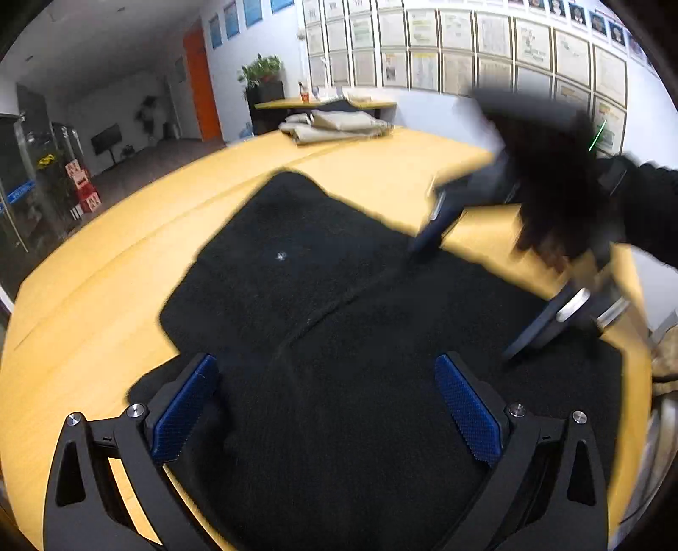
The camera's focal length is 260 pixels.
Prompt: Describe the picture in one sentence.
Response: Robotic grippers reach over a dark piece of clothing spread on a yellow wooden table, in a room with framed documents on the wall.

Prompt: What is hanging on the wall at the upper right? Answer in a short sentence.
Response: Rows of framed documents that look like certificates are hanging there.

Prompt: What's the depth to the folded beige garment @ (x=335, y=125)?
Response: approx. 680mm

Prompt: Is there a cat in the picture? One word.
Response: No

